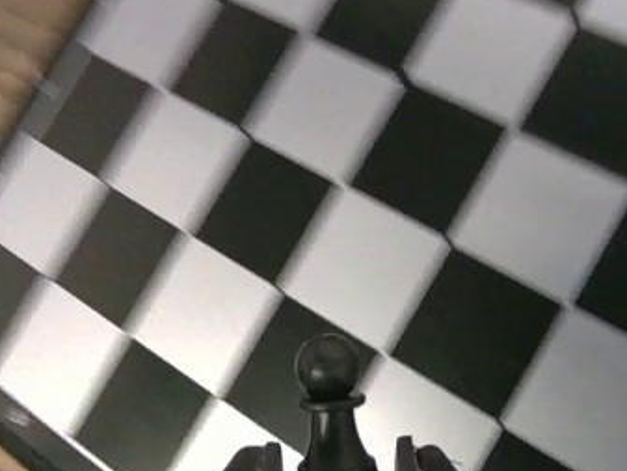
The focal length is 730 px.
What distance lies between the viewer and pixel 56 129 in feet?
0.717

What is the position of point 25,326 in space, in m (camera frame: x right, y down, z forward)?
(-0.082, 0.026, 0.208)

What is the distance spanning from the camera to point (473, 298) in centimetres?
17.4

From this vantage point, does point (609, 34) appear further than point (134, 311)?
No

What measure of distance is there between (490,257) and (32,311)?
0.128 meters

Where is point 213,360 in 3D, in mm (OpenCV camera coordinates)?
(-26, 32, 189)

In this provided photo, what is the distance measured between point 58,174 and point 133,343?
0.057 meters

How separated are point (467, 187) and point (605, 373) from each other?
54mm

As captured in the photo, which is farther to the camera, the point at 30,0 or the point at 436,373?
the point at 30,0

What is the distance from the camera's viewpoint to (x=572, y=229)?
0.559ft

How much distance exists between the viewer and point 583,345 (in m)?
0.165

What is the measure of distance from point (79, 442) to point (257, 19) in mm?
126

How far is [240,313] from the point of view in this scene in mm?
190

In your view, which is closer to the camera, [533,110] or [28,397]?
[533,110]

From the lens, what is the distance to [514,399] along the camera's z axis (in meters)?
0.167

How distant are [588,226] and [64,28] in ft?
0.594

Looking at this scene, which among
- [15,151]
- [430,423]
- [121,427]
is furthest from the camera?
[15,151]

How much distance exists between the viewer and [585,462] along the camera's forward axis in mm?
160

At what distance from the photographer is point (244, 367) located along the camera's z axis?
18.6 centimetres

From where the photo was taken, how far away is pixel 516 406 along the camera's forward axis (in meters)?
0.166

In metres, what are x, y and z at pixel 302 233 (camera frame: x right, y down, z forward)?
(-0.003, -0.001, 0.189)

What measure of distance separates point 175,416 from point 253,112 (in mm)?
84

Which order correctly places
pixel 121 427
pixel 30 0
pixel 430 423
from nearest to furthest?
1. pixel 430 423
2. pixel 121 427
3. pixel 30 0
